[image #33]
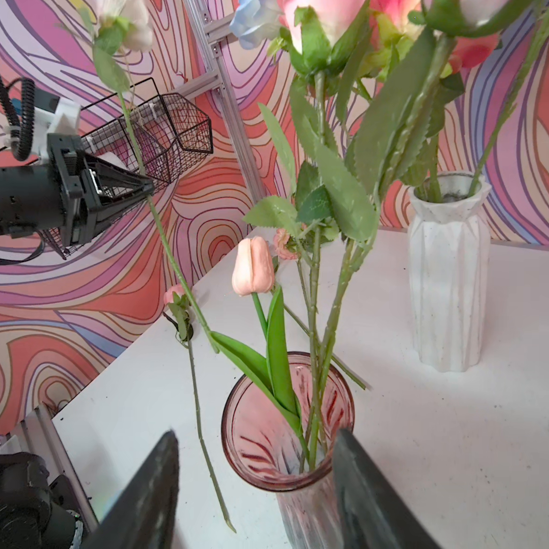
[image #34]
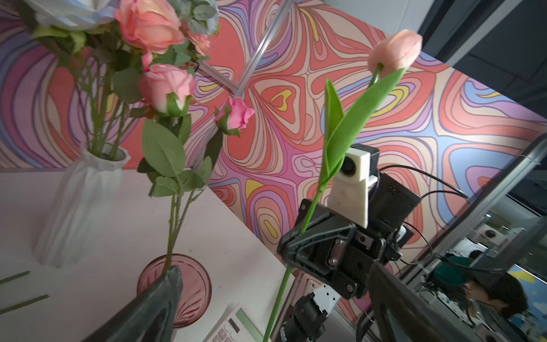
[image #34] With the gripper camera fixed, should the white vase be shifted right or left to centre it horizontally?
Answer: right
